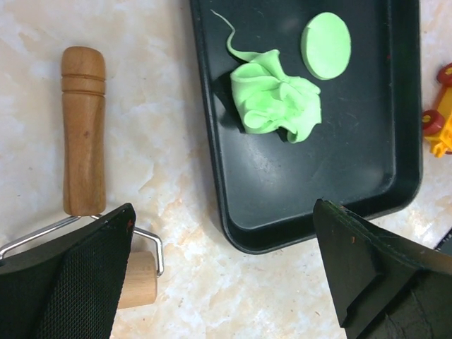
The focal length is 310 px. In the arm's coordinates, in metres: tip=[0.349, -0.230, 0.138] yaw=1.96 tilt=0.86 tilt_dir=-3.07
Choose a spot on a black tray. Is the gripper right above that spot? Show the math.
Black tray: pixel (354, 166)
Spot straight below the gripper: (181, 183)
Offset right in the picture ≈ 0.190 m
Offset up in the picture ≈ 0.011 m
Picture right, in the arm's axes = (cos(yaw), sin(yaw)) = (cos(1.96), sin(1.96)) = (-0.379, 0.925)
Picture up, in the arm's axes = (-sin(yaw), cos(yaw)) = (-0.925, -0.379)
Move = offset right * picture right + offset up * picture up = 0.190 * (-0.379, 0.925) + 0.011 * (-0.925, -0.379) = (-0.082, 0.172) m
Goal = tip + move = (0.349, -0.230) + (-0.082, 0.172) = (0.267, -0.058) m
Distance to move = sqrt((-0.082)^2 + 0.172^2) = 0.191 m
Lined up (within 0.02 m)? 0.191 >= 0.02, so no
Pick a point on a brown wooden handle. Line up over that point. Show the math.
Brown wooden handle: pixel (82, 67)
Spot straight below the gripper: (181, 183)
Offset right in the picture ≈ -0.073 m
Offset up in the picture ≈ 0.083 m
Picture right, in the arm's axes = (cos(yaw), sin(yaw)) = (cos(1.96), sin(1.96)) = (-0.379, 0.925)
Picture up, in the arm's axes = (-sin(yaw), cos(yaw)) = (-0.925, -0.379)
Move = offset right * picture right + offset up * picture up = -0.073 * (-0.379, 0.925) + 0.083 * (-0.925, -0.379) = (-0.049, -0.099) m
Goal = tip + move = (0.349, -0.230) + (-0.049, -0.099) = (0.300, -0.329) m
Distance to move = sqrt((-0.049)^2 + (-0.099)^2) = 0.110 m
Lined up to begin with (within 0.02 m)? 0.110 >= 0.02, so no
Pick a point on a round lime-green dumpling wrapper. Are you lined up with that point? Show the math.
Round lime-green dumpling wrapper: pixel (325, 37)
Spot straight below the gripper: (181, 183)
Offset right in the picture ≈ 0.138 m
Offset up in the picture ≈ 0.137 m
Picture right, in the arm's axes = (cos(yaw), sin(yaw)) = (cos(1.96), sin(1.96)) = (-0.379, 0.925)
Picture up, in the arm's axes = (-sin(yaw), cos(yaw)) = (-0.925, -0.379)
Move = offset right * picture right + offset up * picture up = 0.138 * (-0.379, 0.925) + 0.137 * (-0.925, -0.379) = (-0.179, 0.076) m
Goal = tip + move = (0.349, -0.230) + (-0.179, 0.076) = (0.170, -0.154) m
Distance to move = sqrt((-0.179)^2 + 0.076^2) = 0.194 m
Lined up (within 0.02 m)? 0.194 >= 0.02, so no
